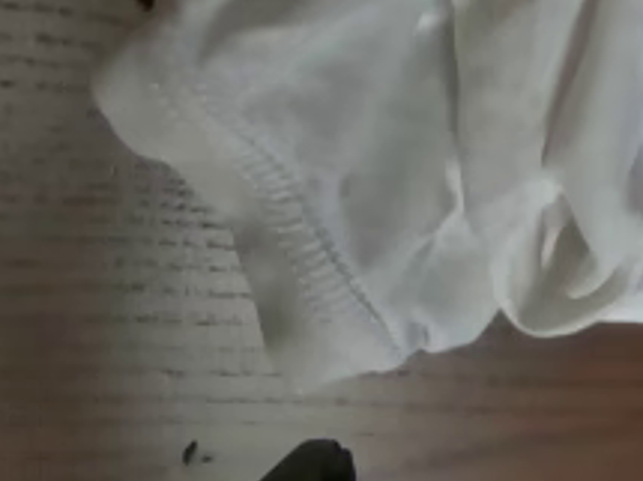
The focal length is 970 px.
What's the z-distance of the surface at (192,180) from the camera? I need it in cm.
About 17.0cm.
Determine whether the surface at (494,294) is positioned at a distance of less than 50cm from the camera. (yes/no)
Yes.
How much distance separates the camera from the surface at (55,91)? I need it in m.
About 0.187m.
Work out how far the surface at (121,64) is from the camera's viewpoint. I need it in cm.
The camera is 15.6cm from the surface at (121,64).
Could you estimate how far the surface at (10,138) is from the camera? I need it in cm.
Estimated at 19.2cm.
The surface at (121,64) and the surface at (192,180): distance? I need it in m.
approx 0.024m
